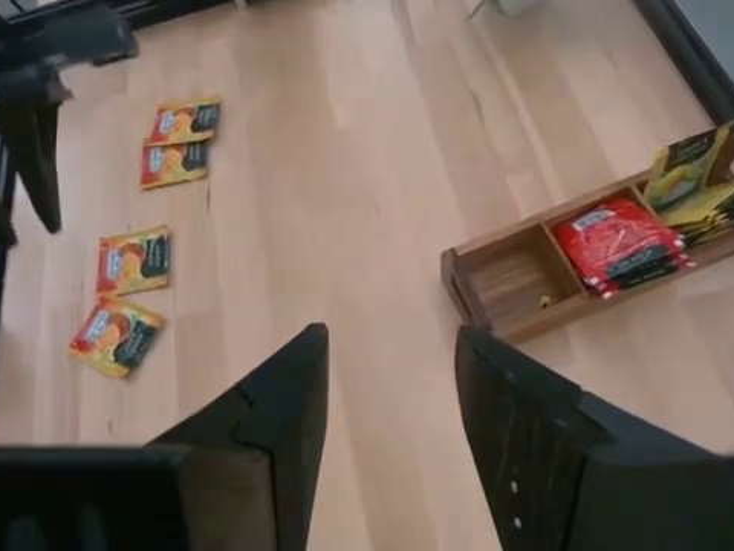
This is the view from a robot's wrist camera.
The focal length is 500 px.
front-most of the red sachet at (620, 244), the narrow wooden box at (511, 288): The red sachet.
